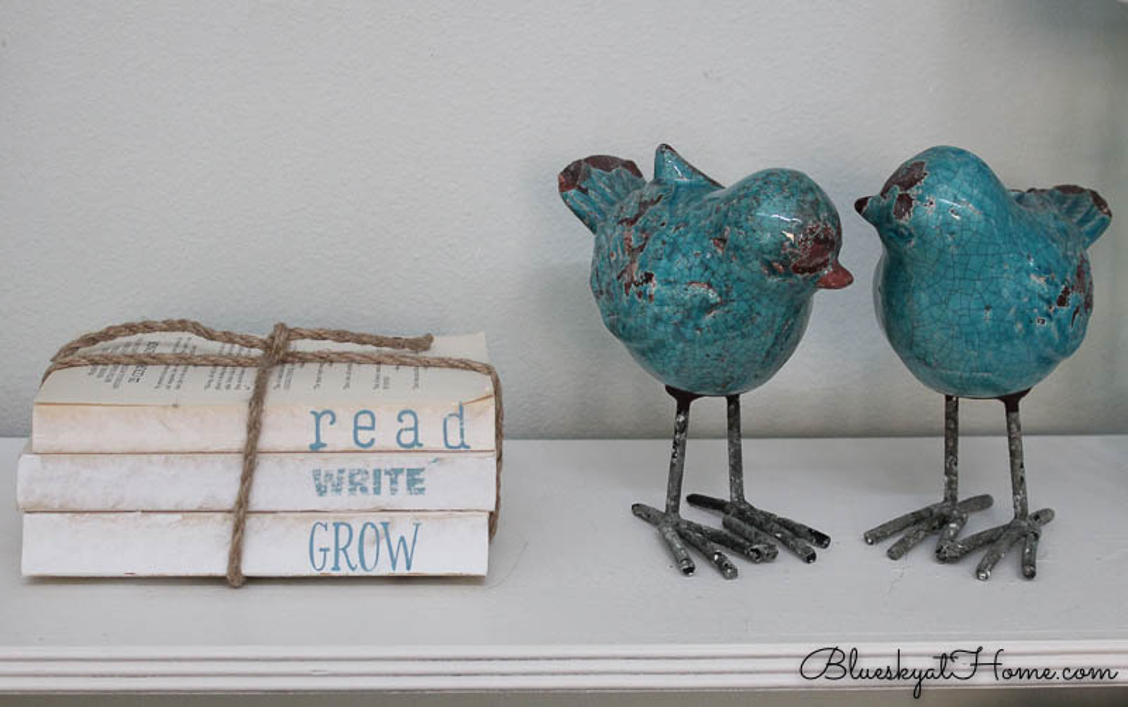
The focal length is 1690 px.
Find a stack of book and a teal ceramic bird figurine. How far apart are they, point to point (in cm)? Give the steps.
Stack of book: pixel (305, 486), depth ≈ 65.4 cm
Teal ceramic bird figurine: pixel (707, 311), depth ≈ 65.5 cm
Gap across the image ≈ 17.0 cm
Depth gap = 65.5 − 65.4 = 0.1 cm
Total distance = √(gap across the image² + depth gap²) = √(17.0² + 0.1²) = 17.0 cm
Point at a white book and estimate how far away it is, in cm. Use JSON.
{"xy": [265, 487], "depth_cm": 65.3}
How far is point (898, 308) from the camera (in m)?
0.68
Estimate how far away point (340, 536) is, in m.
0.66
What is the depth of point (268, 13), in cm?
78.1
